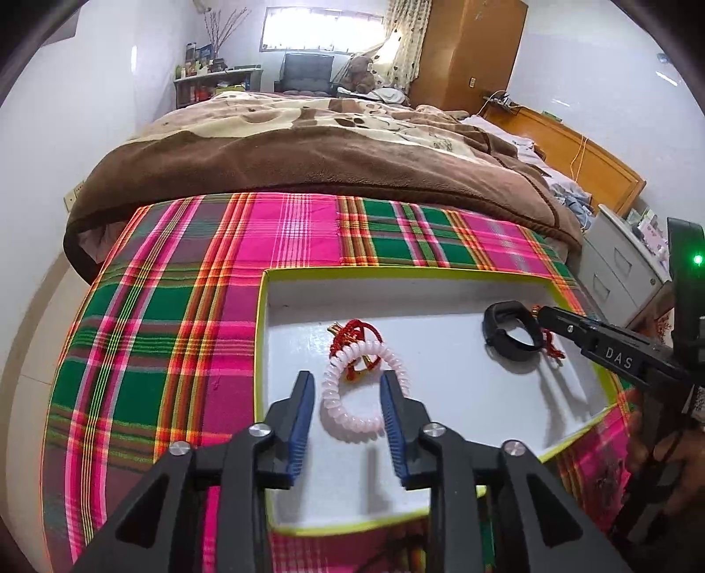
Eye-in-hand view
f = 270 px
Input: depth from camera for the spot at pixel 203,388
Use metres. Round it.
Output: 0.14 m
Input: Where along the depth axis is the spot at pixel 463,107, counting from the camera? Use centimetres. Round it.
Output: 156 cm
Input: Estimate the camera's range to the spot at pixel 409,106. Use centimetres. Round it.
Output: 200 cm
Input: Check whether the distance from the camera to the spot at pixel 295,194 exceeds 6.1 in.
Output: yes
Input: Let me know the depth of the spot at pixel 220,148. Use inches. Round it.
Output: 20 in
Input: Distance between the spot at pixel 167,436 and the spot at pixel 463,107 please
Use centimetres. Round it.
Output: 242 cm
